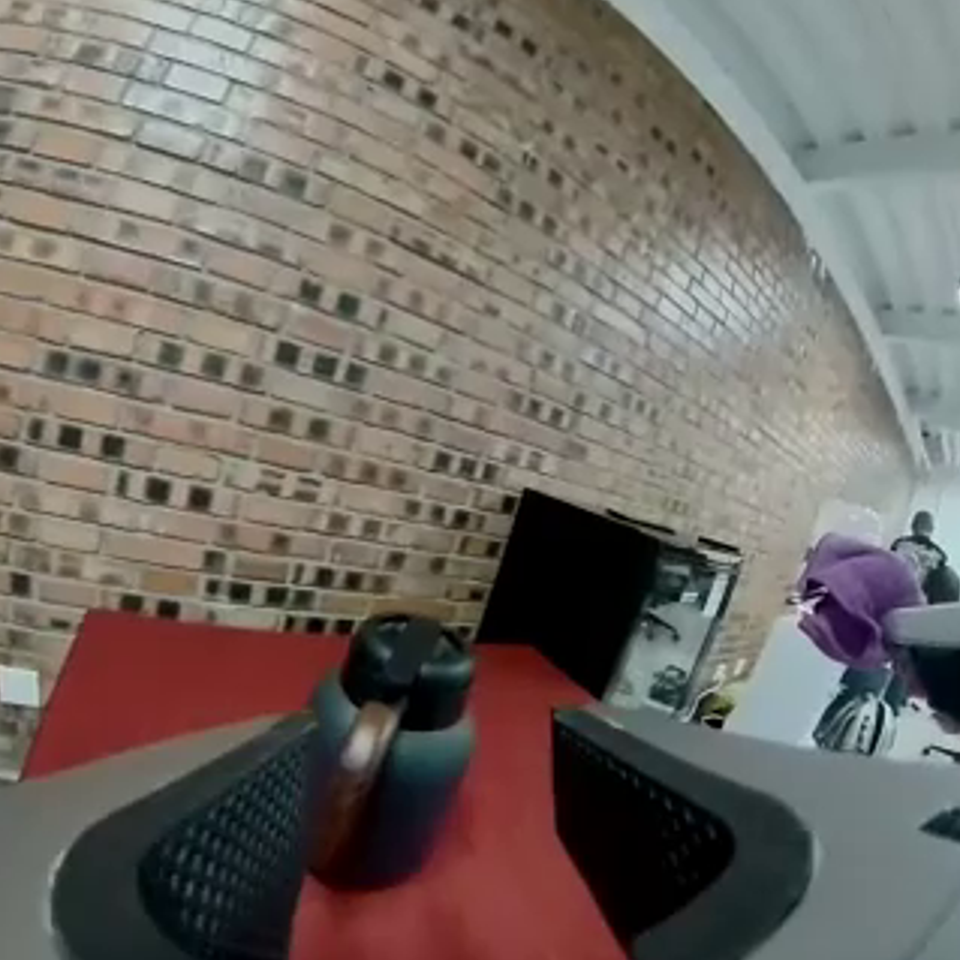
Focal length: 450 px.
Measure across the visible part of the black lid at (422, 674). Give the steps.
Actual size ≈ 8.5 cm
Endpoints: (351, 651), (468, 690)
Apparent size = √((468 - 351)² + (690 - 651)²) = 123 px
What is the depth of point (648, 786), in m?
0.069
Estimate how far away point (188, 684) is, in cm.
47.7
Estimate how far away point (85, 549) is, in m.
0.720
